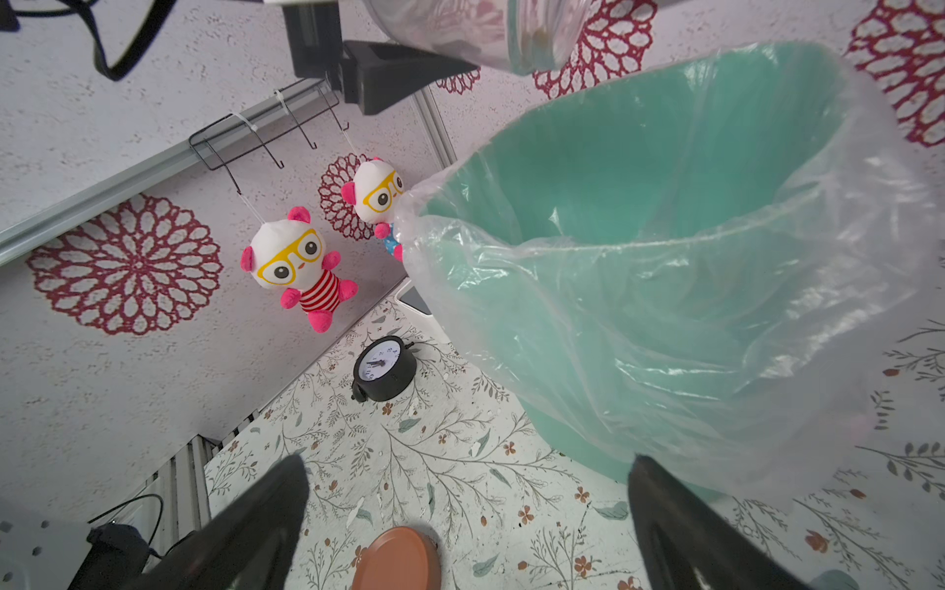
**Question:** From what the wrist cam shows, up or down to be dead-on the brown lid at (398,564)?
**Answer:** down

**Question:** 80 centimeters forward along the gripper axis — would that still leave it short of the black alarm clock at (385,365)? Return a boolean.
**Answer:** false

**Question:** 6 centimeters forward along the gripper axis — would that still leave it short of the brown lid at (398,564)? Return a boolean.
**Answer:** true

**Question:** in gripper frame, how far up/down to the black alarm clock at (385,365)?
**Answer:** 22.5 centimeters down

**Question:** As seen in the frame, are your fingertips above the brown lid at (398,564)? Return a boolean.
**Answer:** true

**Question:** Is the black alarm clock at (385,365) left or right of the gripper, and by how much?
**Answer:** 12.7 centimeters left

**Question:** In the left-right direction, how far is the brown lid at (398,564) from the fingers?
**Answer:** 6.6 centimeters left

